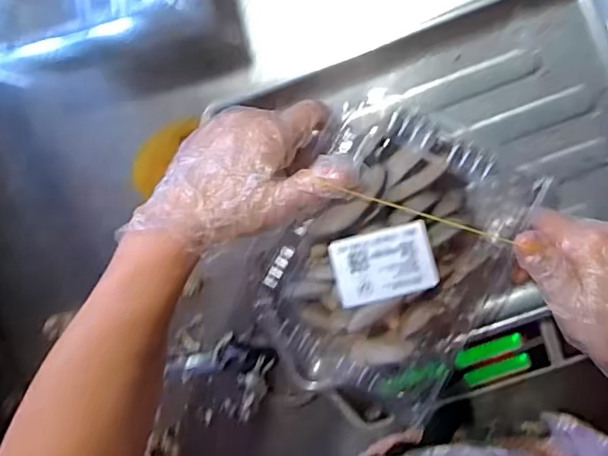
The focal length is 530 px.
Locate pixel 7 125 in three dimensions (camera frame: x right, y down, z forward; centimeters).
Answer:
(-33.0, -12.6, 66.1)

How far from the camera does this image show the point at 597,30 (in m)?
0.350

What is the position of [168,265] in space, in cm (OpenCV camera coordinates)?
(-7.7, 1.8, 34.8)

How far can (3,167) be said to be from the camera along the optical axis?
67.0cm

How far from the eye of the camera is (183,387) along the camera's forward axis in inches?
24.02

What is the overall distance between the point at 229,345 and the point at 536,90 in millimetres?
386

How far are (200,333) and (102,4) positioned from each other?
33.2 centimetres

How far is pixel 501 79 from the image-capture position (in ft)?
1.236

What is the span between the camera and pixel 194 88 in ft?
1.859

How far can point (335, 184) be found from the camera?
1.055 ft

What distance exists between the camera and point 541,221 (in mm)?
339

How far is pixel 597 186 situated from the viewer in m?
0.380

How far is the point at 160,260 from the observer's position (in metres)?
0.345

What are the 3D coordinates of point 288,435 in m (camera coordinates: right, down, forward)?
(-0.008, 0.207, 0.612)

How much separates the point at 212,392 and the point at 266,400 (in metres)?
0.056
